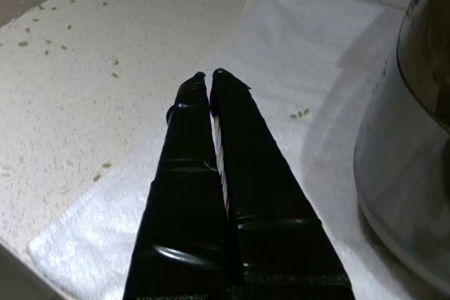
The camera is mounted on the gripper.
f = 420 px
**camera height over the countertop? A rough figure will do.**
0.31 m

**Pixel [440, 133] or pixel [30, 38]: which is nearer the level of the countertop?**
pixel [30, 38]

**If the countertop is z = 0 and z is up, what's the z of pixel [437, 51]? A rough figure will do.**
0.19 m

